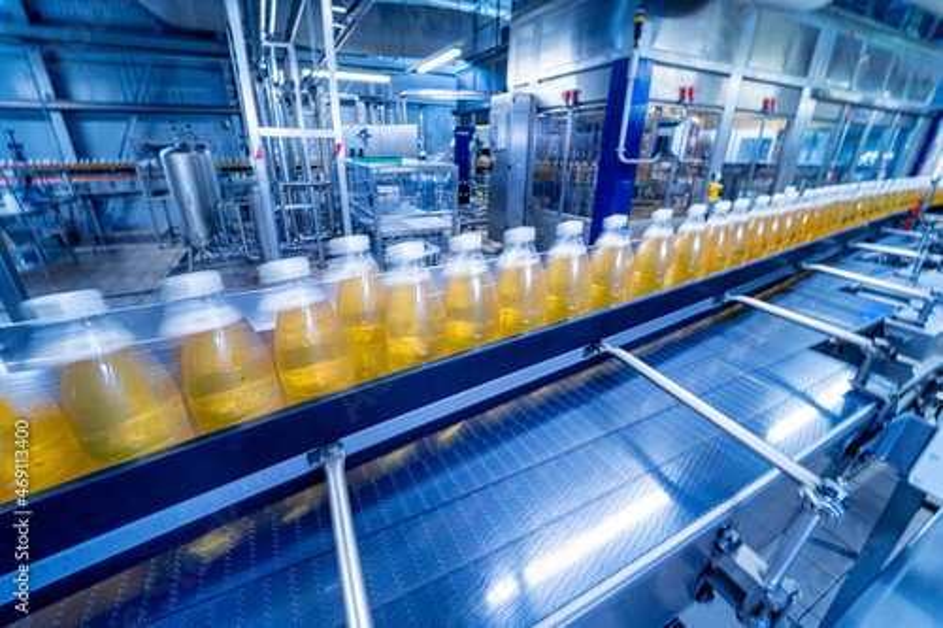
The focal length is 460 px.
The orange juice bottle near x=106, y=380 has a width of seven centimetres.
